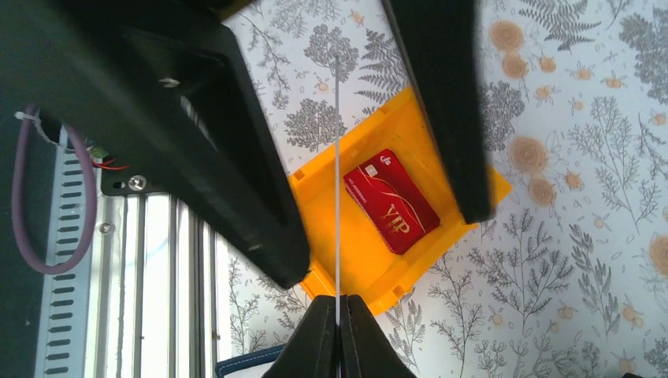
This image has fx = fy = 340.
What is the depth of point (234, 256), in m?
0.320
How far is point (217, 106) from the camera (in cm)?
9.1
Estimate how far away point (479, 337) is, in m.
0.312
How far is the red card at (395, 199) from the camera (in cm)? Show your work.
Real size ~ 5.4 cm
Endpoints: (370, 217), (415, 186)
Size in pixels = sqrt((415 - 370)**2 + (217 - 186)**2) = 55 px
Depth = focal length * real size / size in pixels = 340 * 5.4 / 55 = 33.4 cm
